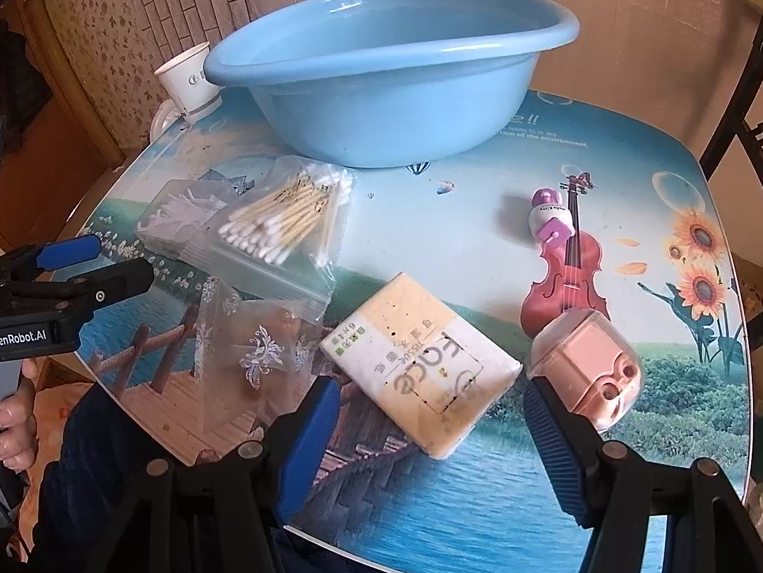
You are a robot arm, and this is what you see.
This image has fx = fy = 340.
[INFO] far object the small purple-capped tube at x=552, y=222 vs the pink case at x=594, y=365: The small purple-capped tube.
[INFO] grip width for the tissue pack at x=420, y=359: 6.2 cm.
